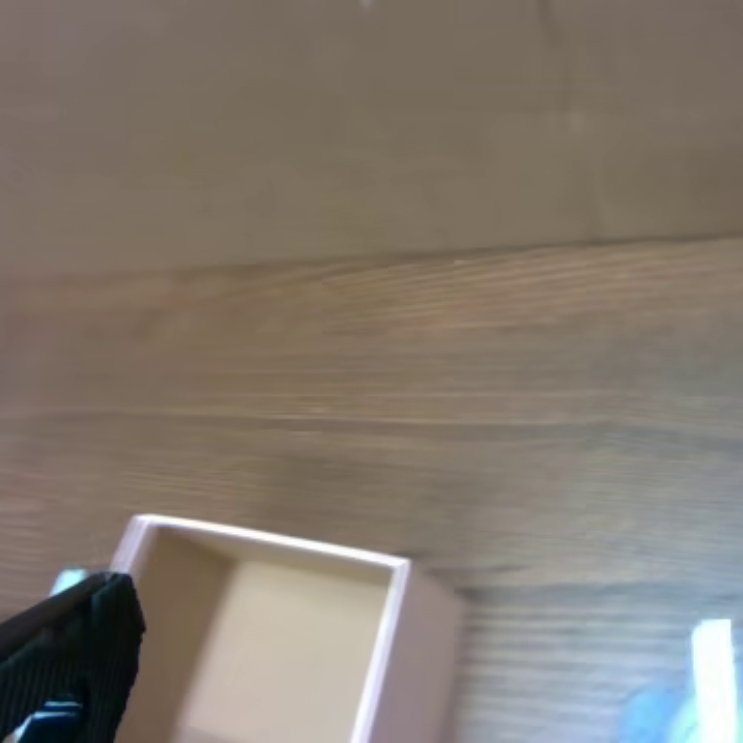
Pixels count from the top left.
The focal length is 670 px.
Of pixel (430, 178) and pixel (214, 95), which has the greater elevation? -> pixel (214, 95)
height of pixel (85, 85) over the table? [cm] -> about 21.9 centimeters
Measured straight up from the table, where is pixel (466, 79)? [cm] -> about 16.7 centimeters
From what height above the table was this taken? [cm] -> about 41.7 centimeters
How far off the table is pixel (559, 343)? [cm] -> about 0.0 centimeters
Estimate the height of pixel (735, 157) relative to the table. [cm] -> about 7.9 centimeters
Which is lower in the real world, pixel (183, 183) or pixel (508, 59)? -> pixel (183, 183)
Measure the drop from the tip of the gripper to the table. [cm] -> about 32.3 centimeters
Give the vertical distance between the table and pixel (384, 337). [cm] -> about 0.0 centimeters
